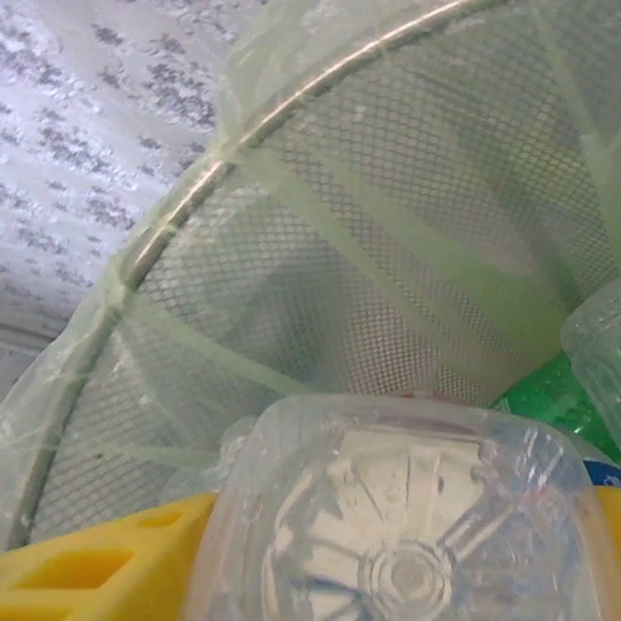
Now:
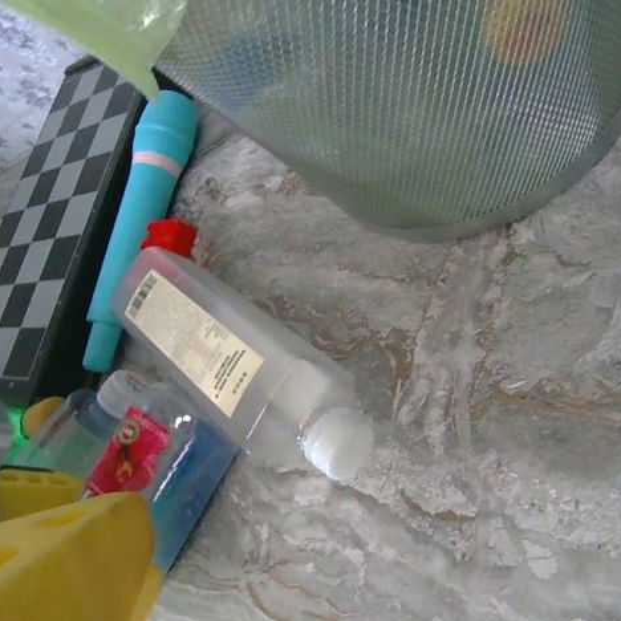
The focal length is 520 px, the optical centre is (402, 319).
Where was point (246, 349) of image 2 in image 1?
out of view
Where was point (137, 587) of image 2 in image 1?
on the gripper
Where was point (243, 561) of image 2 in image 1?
out of view
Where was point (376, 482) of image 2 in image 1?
out of view
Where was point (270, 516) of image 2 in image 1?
out of view
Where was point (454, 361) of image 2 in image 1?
out of view
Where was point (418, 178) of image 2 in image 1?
out of view
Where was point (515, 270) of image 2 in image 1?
out of view
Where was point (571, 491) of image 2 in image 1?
out of view
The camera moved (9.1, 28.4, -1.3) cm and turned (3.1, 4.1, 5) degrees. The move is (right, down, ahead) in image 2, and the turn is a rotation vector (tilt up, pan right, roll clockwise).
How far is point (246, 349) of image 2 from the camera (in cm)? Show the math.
In image 1: out of view, so can't triangulate
Depth by eye ≈ 25.5 cm
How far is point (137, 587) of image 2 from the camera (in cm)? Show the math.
In image 1: it moves with the camera, so can't triangulate
Depth by eye ≈ 9.1 cm
